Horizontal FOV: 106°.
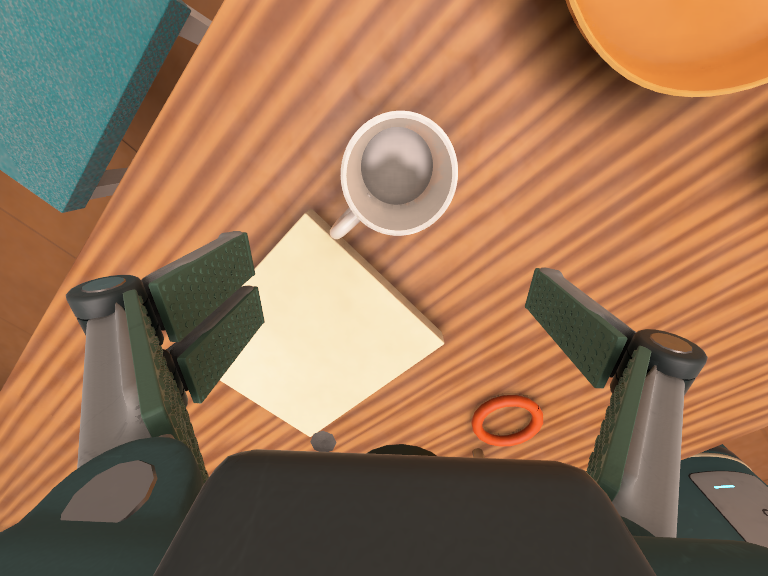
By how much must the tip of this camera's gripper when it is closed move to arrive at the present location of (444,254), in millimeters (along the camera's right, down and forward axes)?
(64, -36, 153)

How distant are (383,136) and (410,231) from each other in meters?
0.113

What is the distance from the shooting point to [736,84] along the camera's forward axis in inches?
8.08

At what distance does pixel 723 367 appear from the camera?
0.393 metres

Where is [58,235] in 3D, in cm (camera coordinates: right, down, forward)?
(-124.3, -20.1, 110.9)

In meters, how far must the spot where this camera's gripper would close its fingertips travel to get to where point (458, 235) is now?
0.171

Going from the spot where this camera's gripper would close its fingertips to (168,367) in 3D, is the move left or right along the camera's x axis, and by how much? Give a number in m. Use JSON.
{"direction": "left", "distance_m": 0.092}

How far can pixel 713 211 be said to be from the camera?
301 millimetres

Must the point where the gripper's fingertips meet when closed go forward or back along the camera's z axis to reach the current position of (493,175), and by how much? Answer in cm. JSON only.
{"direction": "forward", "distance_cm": 11.4}

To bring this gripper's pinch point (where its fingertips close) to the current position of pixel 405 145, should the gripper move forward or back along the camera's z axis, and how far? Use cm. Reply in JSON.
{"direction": "forward", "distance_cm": 9.8}

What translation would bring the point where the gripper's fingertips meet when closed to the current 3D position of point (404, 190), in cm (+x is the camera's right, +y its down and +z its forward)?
(1.6, -9.6, 11.7)

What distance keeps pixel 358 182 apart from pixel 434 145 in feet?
0.233

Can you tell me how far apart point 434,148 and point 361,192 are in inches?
2.83

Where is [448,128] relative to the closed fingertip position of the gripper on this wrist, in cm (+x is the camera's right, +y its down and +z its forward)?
(5.6, -14.7, 9.6)

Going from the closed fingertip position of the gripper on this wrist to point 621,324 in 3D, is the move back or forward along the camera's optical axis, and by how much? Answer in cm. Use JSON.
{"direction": "back", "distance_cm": 5.9}

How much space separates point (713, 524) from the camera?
470mm

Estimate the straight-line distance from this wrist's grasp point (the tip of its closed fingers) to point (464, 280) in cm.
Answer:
19.0

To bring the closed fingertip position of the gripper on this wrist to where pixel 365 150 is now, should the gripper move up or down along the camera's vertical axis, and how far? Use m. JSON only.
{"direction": "up", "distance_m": 0.129}

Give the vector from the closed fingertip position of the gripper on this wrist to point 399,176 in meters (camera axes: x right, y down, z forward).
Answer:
(0.010, -0.108, 0.111)

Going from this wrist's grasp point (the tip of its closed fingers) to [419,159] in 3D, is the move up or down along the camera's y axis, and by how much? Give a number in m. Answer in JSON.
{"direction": "up", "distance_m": 0.121}
